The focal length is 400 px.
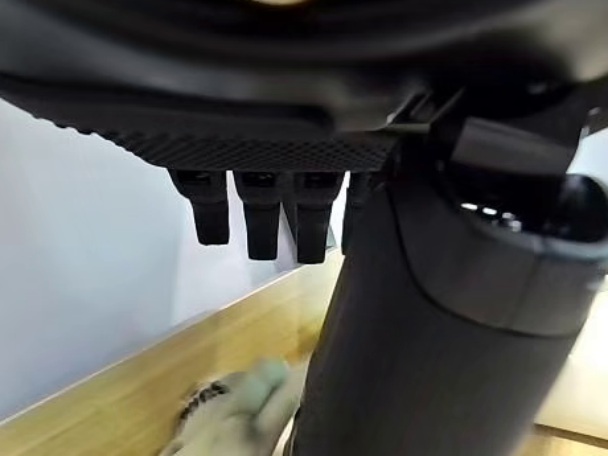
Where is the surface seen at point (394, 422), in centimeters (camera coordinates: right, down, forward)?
(1.4, 3.0, 6.2)

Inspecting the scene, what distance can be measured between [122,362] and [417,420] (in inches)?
5.15

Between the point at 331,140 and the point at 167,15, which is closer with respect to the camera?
the point at 167,15

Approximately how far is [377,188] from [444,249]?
16mm

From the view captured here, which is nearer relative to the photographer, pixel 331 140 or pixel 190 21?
pixel 190 21

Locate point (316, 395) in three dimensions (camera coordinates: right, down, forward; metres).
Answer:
(0.002, 0.032, 0.076)

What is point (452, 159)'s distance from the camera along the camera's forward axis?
5.4 cm

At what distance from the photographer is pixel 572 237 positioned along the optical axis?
49 mm

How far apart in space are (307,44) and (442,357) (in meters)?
0.04

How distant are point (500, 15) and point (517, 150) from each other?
0.02 metres

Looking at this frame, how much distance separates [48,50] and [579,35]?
61 millimetres

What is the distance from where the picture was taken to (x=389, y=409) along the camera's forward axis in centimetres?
6.2

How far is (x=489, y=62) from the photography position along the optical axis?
0.05m

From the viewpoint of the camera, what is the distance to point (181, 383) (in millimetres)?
168

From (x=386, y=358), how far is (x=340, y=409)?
0.02 m

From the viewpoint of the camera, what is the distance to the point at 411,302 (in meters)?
0.06

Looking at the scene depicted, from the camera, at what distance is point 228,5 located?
0.147 ft

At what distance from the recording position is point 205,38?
0.150 feet

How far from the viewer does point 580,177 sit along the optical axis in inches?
2.19

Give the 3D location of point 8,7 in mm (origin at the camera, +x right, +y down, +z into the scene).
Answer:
(-32, -24, 43)
